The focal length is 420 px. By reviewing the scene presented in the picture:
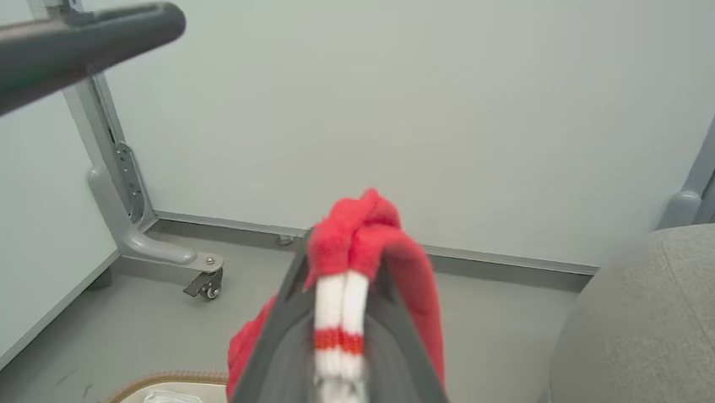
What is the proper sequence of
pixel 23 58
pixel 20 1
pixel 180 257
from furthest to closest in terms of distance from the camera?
pixel 180 257 → pixel 20 1 → pixel 23 58

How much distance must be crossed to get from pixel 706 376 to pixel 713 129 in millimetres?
447

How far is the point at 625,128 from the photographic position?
60.4 cm

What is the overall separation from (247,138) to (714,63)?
2.225 ft

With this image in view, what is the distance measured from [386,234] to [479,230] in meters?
0.683

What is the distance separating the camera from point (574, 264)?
0.738m

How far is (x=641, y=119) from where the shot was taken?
595 millimetres

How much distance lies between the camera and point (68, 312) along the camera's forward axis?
74.5cm

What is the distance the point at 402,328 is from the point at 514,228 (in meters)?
0.695

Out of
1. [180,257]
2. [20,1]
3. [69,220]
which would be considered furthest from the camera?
[180,257]

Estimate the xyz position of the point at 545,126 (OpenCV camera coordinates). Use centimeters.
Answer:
(27.2, -10.9, 62.4)

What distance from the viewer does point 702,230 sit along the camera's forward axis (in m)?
0.390

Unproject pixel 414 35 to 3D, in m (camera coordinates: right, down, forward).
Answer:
(0.079, -0.234, 0.592)

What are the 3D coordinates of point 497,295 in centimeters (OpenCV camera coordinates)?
(25.4, 17.2, 77.7)

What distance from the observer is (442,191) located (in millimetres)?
715

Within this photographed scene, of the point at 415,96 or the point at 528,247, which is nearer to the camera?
the point at 415,96

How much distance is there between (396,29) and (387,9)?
30 millimetres

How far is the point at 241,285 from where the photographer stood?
805mm

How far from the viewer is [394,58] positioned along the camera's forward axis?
24.21 inches

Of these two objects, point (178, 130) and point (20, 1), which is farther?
point (178, 130)

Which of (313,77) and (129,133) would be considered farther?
(129,133)

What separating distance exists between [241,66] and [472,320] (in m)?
0.576

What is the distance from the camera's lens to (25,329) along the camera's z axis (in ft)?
1.924
